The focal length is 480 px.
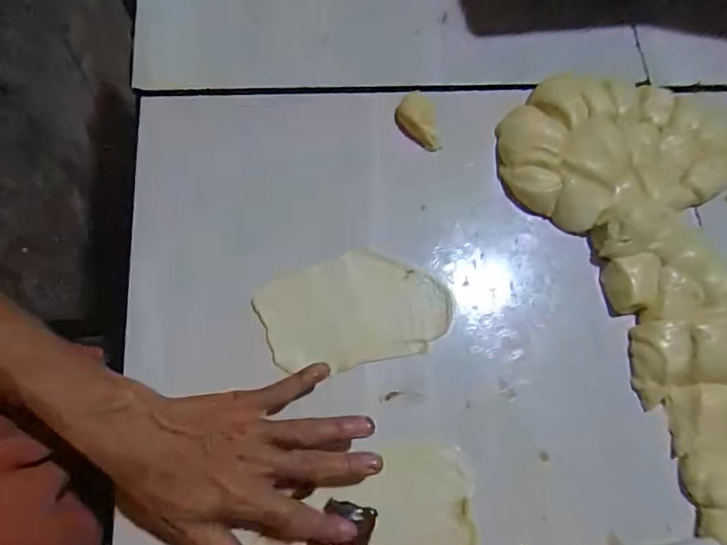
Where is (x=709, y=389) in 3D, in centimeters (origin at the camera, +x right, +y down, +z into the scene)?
(27.1, 9.2, 38.0)

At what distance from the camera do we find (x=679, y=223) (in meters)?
0.417

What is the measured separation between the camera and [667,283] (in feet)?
1.302

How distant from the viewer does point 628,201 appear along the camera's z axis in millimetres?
414

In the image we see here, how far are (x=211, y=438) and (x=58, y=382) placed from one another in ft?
0.324

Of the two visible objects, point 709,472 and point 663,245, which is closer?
point 709,472

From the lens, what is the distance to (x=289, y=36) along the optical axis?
1.406 feet

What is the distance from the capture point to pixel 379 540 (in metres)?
0.338

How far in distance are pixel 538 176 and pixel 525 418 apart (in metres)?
0.227

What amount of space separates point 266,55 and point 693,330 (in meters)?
0.436

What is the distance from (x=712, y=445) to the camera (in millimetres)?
370

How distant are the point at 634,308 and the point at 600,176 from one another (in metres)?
0.117

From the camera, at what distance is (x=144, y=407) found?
30.1cm

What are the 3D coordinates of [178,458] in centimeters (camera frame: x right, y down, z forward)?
(-11.7, 11.8, 29.8)

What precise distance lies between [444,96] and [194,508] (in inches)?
15.54

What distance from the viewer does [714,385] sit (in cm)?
38.1

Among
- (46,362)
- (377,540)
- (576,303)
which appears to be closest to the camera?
(46,362)

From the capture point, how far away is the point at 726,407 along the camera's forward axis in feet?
1.234

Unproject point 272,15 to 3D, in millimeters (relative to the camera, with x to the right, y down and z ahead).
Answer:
(-76, -215, 398)

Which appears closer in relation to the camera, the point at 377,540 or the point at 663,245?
the point at 377,540

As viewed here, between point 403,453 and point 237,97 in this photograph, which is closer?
point 403,453

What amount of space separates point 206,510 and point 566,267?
1.116 ft

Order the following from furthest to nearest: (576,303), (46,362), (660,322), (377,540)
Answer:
(576,303) → (660,322) → (377,540) → (46,362)
